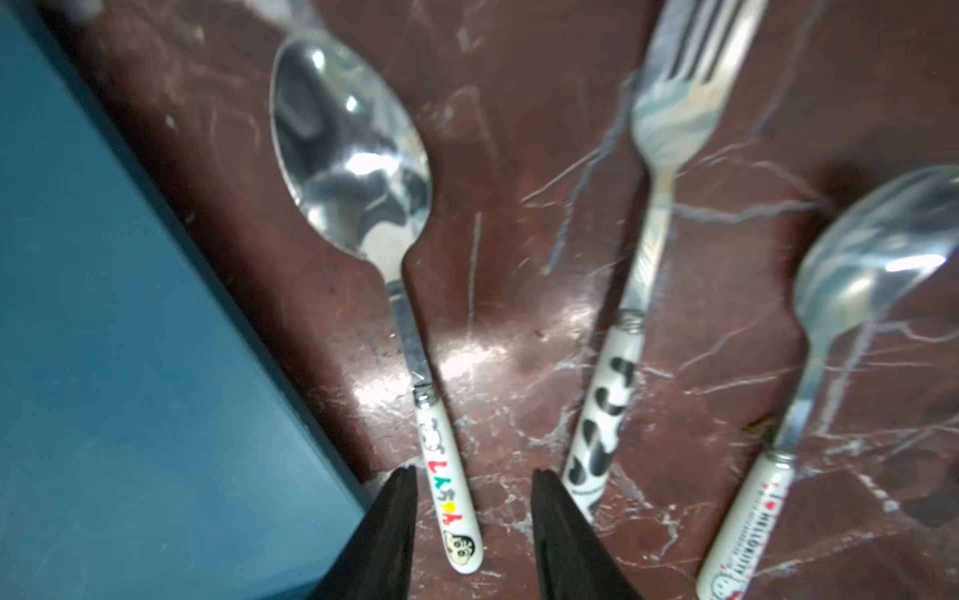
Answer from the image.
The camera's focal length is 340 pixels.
In image terms, which way, left or right, should the gripper shift to go from the fork seen at 701,42 over to the spoon seen at 347,146?
left

If the spoon seen at 347,146 drifted to the right in the image and the fork seen at 701,42 didn't move, would the two get closer horizontally?
yes

